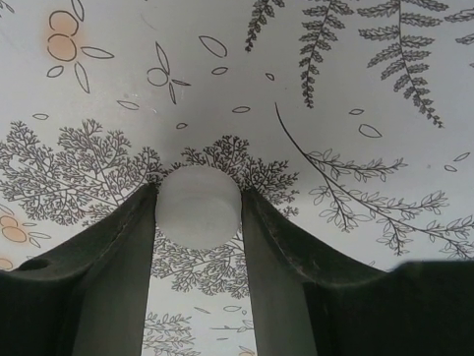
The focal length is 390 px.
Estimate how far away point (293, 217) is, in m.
0.154
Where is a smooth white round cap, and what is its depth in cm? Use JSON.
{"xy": [199, 203], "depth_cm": 13.8}
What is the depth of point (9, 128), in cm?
14.2
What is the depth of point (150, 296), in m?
0.190
